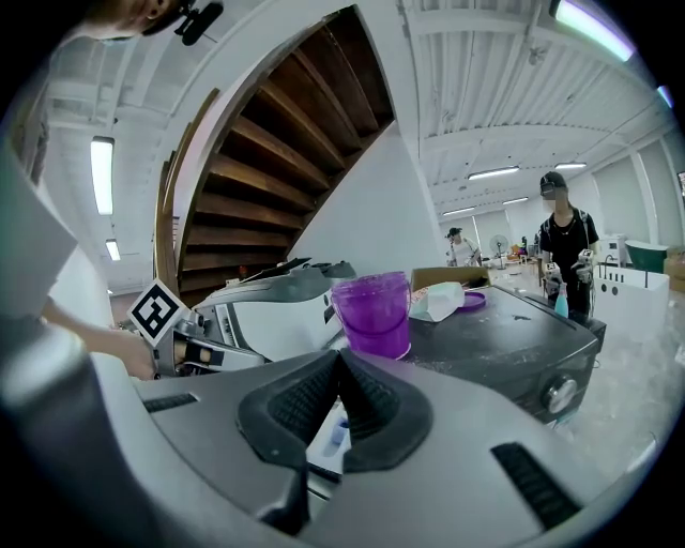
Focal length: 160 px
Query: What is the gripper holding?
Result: Nothing that can be seen.
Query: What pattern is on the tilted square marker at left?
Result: It has a black-and-white blocky pattern, like a fiducial tag.
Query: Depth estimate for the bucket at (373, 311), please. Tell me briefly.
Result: Roughly 0.28 m from the viewpoint.
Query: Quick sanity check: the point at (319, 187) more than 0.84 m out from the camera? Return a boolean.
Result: true
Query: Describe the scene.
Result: A gripper with dark, textured fingers is in a bright white room, facing a purple bucket beside a dark appliance-like box with a knob. A wooden staircase curves up behind them. People are around the room, including one in a black cap and black shirt on the right.
